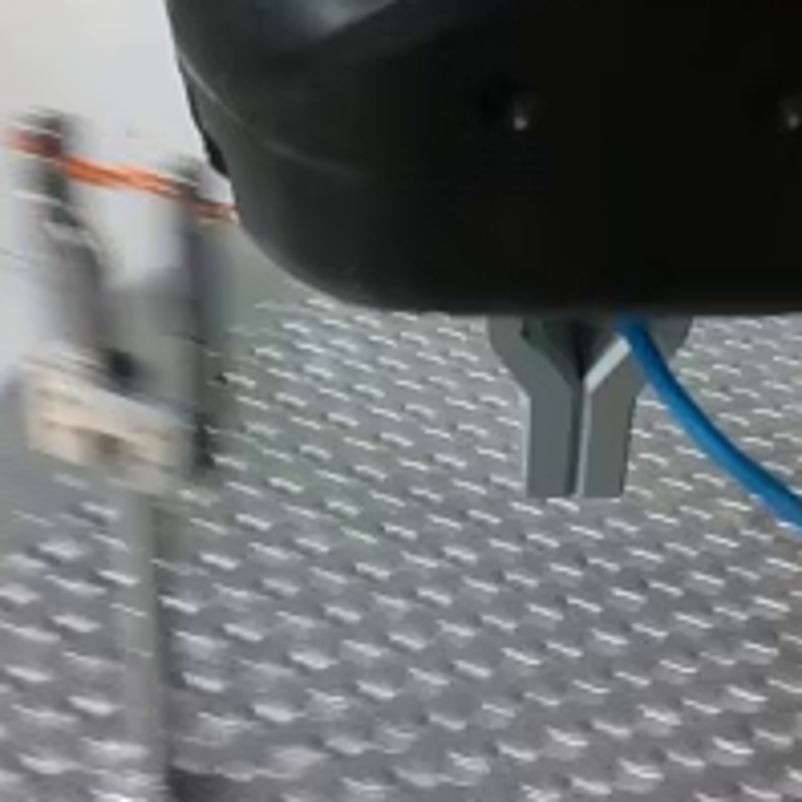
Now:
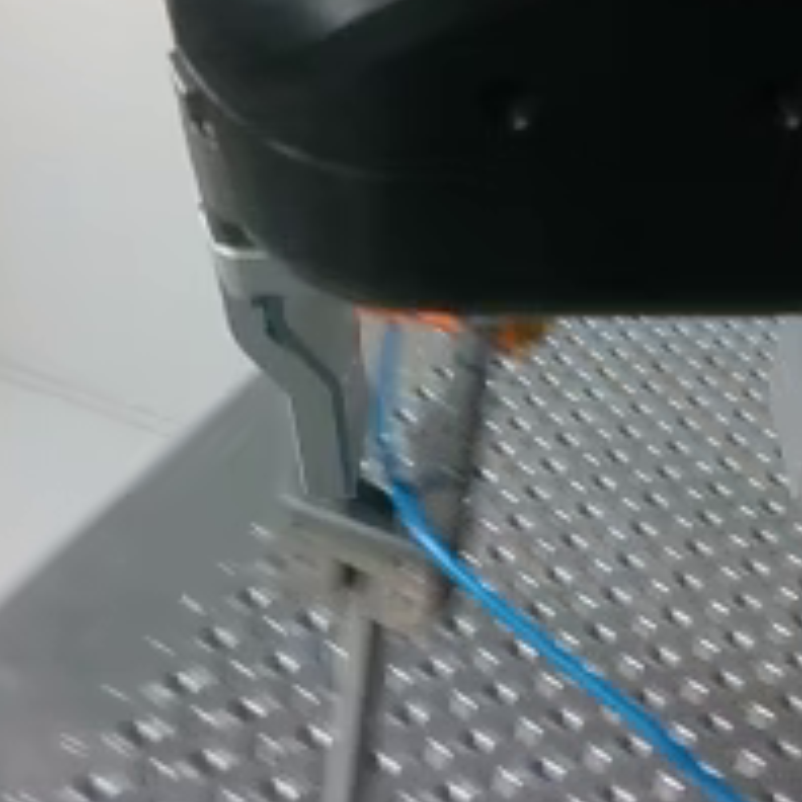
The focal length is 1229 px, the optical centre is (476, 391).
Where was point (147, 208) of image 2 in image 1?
[154, 107]
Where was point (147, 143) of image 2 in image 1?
[153, 39]
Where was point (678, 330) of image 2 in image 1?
hidden
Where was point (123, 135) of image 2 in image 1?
[129, 30]
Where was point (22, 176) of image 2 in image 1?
[29, 71]
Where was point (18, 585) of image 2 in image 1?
out of view
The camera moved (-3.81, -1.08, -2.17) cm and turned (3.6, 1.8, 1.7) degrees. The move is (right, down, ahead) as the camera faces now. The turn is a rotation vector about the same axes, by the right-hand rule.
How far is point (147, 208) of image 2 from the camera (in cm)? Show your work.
Match in image 1: (154, 107)
Lens distortion: small
With the camera's turn undone = (154, 107) rotated by (-3.6, -1.8, -1.7) degrees = (109, 195)
Parallax in x = 109 - 147 = -38 px
Pixels from centre = 109 - 476 = -367 px
Depth = (focal length · move right - pixels from centre · move ahead) / parallax = (1229 · (-3.81) - (-367) · (-2.17)) / (-38) = (-4682.49 - 796.39) / (-38) = -5478.88 / (-38) = 144.2 cm
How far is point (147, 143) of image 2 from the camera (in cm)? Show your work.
Match in image 1: (153, 39)
Lens distortion: small
With the camera's turn undone = (153, 39) rotated by (-3.6, -1.8, -1.7) degrees = (108, 129)
Parallax in x = 108 - 147 = -39 px
Pixels from centre = 108 - 476 = -368 px
Depth = (focal length · move right - pixels from centre · move ahead) / parallax = (1229 · (-3.81) - (-368) · (-2.17)) / (-39) = (-4682.49 - 798.56) / (-39) = -5481.05 / (-39) = 140.5 cm
